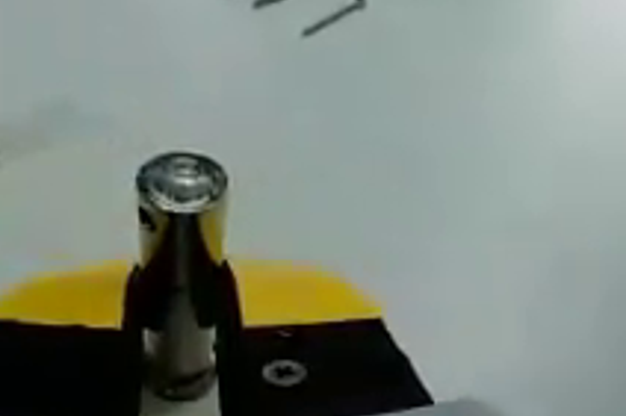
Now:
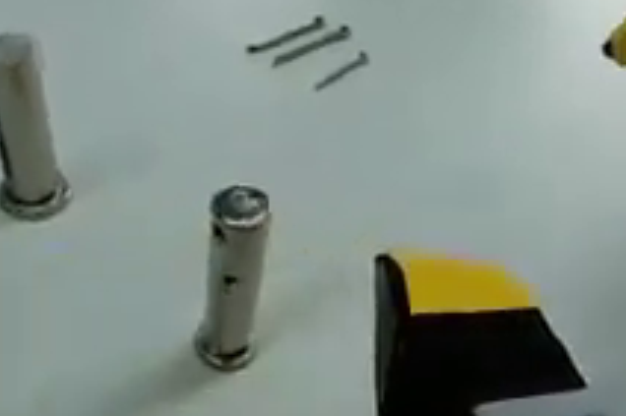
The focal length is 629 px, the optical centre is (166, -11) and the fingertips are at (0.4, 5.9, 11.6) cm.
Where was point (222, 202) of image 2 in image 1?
[154, 174]
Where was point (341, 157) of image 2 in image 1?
[328, 112]
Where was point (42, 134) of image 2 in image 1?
out of view
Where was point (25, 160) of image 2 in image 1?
out of view
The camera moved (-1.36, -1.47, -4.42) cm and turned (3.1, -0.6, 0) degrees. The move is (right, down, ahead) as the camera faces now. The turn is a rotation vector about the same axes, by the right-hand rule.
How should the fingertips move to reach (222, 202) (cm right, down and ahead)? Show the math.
In image 1: (154, 174)
Lens distortion: small
Corrected for the turn = (154, 174) rotated by (-3.1, 0.6, 0) degrees = (160, 212)
Shift in x = 160 - 222 = -62 px
Pixels from centre = 160 - 166 = -6 px
Depth = (focal length · move right - pixels from centre · move ahead) / shift = (629 · (-1.36) - (-6) · (-4.42)) / (-62) = (-855.44 - 26.52) / (-62) = -881.96 / (-62) = 14.2 cm
Right of the camera ≈ 1.3 cm
Down from the camera ≈ 5.0 cm
From the fingertips = (right, down, depth) - fingertips = (1.3, 5.0, 14.2) - (0.4, 5.9, 11.6) = (0.9, -0.9, 2.6) cm
Between the fingers? no
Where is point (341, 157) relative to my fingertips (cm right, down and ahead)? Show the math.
In image 1: (328, 112)
Lens distortion: too large to triangulate
Estimated depth ≈ 23.9 cm
Right of the camera ≈ 7.0 cm
Down from the camera ≈ 6.7 cm
From the fingertips = (right, down, depth) - fingertips = (7.0, 6.7, 23.9) - (0.4, 5.9, 11.6) = (6.6, 0.8, 12.3) cm
Between the fingers? no
